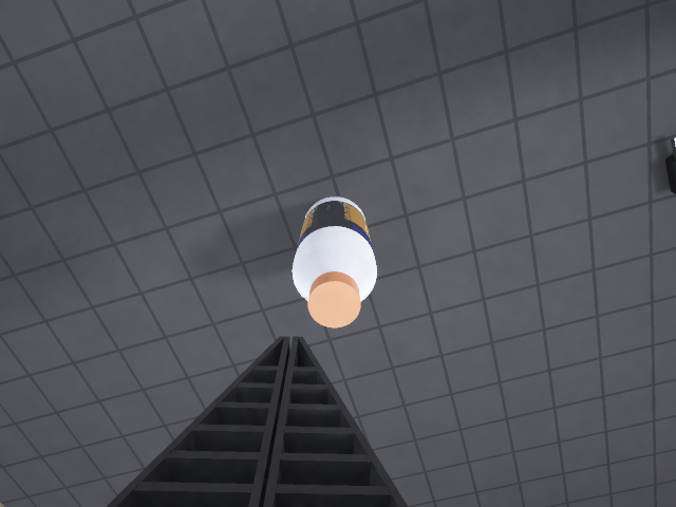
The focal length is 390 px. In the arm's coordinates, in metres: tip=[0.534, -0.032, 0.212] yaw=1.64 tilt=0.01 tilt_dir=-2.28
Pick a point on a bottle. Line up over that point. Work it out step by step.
Bottle: pixel (334, 261)
Spot straight below the gripper: (319, 191)
Error right in the image ≈ 0.014 m
Error up in the image ≈ -0.015 m
Image right, in the arm's axes = (cos(yaw), sin(yaw)) = (cos(1.64), sin(1.64)) = (-0.069, 0.998)
Image up, in the arm's axes = (-sin(yaw), cos(yaw)) = (-0.998, -0.069)
Move = error right × image right + error up × image up = 0.014 × (-0.069, 0.998) + (-0.015) × (-0.998, -0.069) = (0.014, 0.015) m
Target = tip + move = (0.534, -0.032) + (0.014, 0.015) = (0.548, -0.017) m
Length of the move = √(0.014² + 0.015²) = 0.021 m
Lined up to begin with (within 0.02 m)? 0.021 ≥ 0.02, so no
